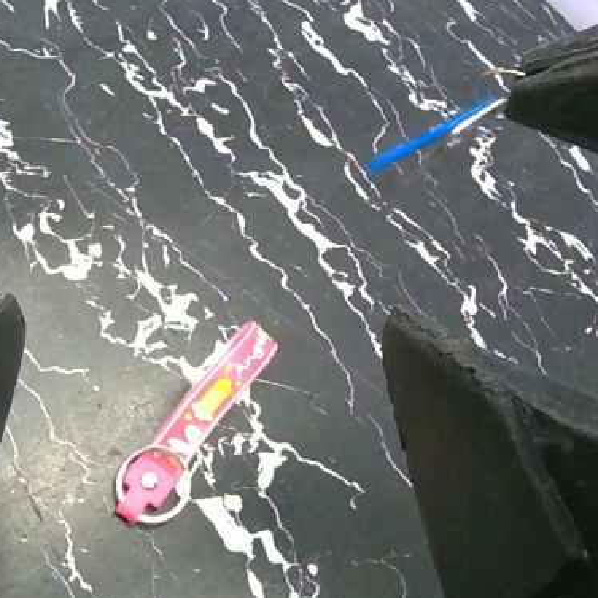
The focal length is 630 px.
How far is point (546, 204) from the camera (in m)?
0.430
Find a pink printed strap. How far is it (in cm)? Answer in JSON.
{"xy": [148, 476], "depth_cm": 25.6}
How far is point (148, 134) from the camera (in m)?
0.355
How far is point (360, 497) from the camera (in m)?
0.285
